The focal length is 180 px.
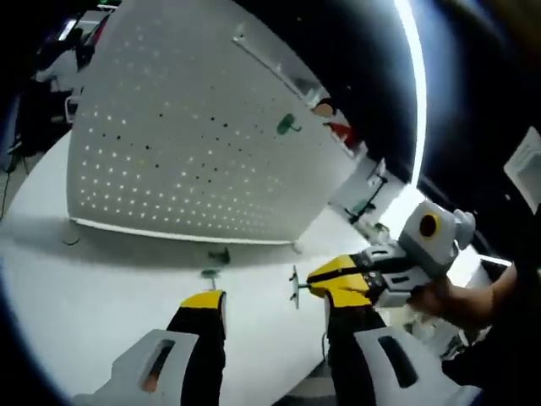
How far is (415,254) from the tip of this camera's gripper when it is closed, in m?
0.161

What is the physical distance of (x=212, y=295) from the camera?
92mm

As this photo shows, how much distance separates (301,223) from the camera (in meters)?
0.615

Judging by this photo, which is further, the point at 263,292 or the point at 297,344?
the point at 263,292

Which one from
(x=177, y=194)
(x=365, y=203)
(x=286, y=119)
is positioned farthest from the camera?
(x=365, y=203)

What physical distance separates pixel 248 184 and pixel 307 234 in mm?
555

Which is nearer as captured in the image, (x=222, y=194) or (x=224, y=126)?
(x=224, y=126)

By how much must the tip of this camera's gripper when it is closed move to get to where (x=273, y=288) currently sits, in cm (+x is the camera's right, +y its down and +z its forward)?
(0.3, 14.8, 28.8)

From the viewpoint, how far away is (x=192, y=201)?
320mm

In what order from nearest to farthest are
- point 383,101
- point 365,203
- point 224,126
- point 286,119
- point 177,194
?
point 224,126 → point 177,194 → point 286,119 → point 365,203 → point 383,101

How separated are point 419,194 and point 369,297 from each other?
5630 millimetres

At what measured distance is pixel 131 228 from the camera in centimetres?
26.9

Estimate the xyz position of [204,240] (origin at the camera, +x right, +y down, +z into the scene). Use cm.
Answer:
(-16.4, 8.0, 40.6)

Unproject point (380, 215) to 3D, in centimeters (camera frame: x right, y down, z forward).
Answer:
(305.1, 22.5, 445.1)

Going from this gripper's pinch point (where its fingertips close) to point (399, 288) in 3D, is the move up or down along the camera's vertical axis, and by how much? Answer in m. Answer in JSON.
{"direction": "down", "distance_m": 0.022}

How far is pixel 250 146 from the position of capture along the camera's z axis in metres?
0.314

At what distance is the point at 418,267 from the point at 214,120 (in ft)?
1.098

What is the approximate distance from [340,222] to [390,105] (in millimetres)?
2608

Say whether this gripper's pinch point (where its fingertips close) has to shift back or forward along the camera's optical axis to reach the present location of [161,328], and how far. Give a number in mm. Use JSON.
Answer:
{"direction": "forward", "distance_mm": 56}

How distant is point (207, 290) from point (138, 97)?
1.115 ft

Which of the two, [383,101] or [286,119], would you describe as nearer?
[286,119]

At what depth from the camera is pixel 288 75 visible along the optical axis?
2.537m

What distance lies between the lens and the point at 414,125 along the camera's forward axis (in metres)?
2.388

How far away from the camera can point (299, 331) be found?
0.330 meters

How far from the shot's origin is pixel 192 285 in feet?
0.935

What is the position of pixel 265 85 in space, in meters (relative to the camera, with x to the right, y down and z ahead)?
(-0.012, -0.198, 0.244)

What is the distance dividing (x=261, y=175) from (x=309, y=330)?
0.374m
